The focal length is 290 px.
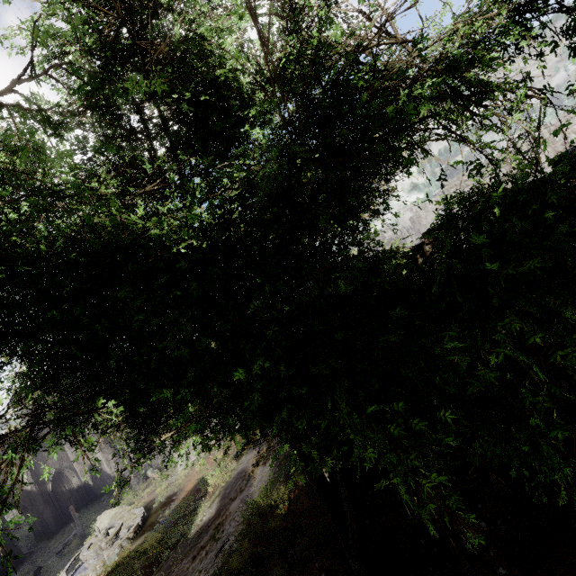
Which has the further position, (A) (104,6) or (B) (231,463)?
(B) (231,463)

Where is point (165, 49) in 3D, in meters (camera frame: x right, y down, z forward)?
(-1.60, -3.11, 3.75)

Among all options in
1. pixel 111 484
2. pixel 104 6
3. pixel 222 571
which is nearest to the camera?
pixel 104 6

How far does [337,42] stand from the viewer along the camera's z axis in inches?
106

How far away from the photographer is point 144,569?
12.1 m

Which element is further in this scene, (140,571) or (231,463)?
(231,463)

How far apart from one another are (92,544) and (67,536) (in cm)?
1047

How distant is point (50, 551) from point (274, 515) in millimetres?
22778

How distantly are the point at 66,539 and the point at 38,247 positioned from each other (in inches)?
1209

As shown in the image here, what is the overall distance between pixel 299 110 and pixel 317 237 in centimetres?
119

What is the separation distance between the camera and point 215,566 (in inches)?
396

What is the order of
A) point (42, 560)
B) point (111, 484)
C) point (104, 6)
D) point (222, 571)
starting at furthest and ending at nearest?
point (111, 484) > point (42, 560) > point (222, 571) > point (104, 6)

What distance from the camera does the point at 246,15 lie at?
8.61 feet

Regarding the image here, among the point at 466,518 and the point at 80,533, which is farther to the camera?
the point at 80,533

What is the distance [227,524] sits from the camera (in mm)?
11898

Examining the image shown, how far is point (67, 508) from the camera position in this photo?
27562 millimetres

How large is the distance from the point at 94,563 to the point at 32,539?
75.1 feet

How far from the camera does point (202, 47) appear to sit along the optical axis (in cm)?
369

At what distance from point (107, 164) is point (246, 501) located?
13.6m

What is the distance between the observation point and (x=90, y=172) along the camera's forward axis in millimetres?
4531

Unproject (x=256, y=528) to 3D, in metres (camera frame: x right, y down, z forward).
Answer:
(-1.19, 8.99, 10.76)

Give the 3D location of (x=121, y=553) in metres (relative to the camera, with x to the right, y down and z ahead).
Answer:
(-8.18, 13.06, 14.19)

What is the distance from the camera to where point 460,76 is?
7.85ft
